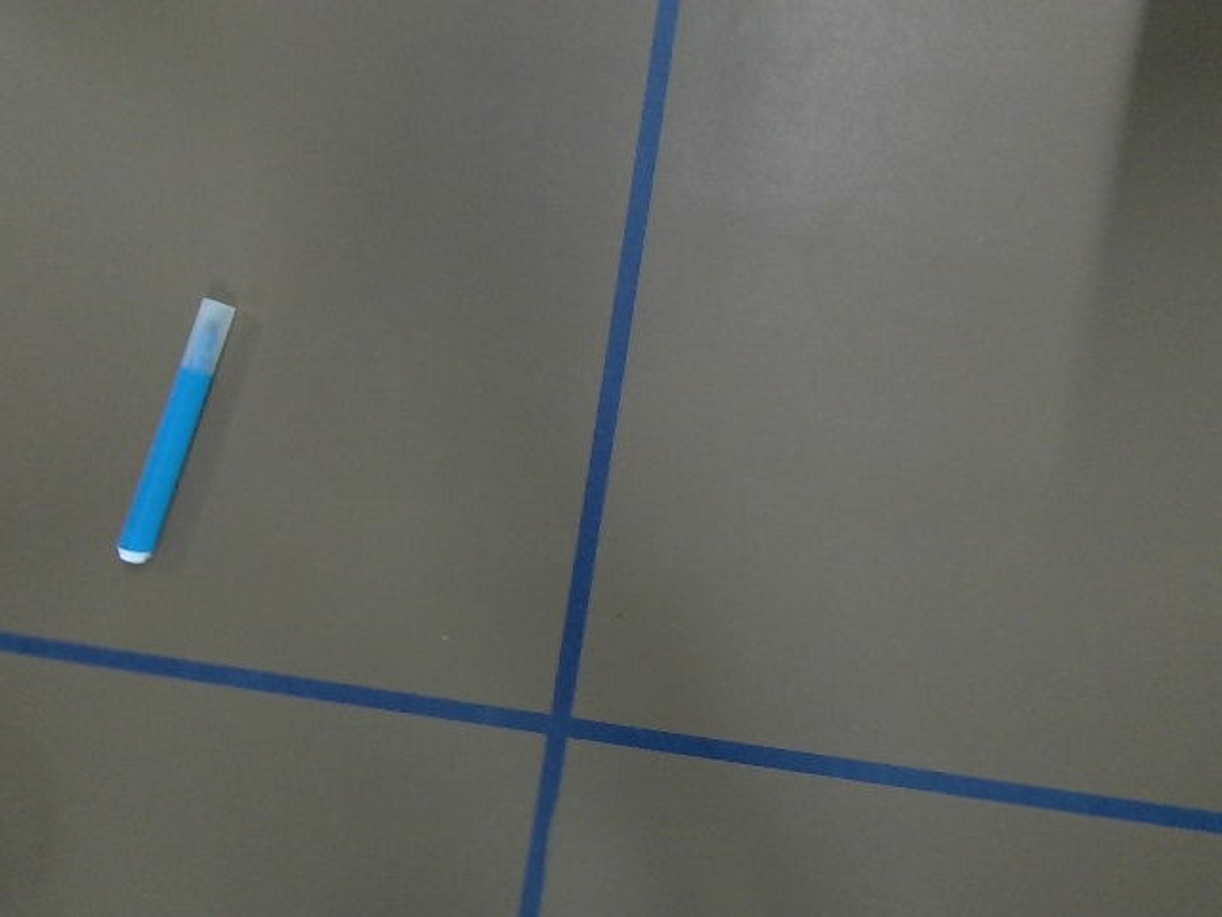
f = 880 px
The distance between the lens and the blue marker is 41.9 cm.
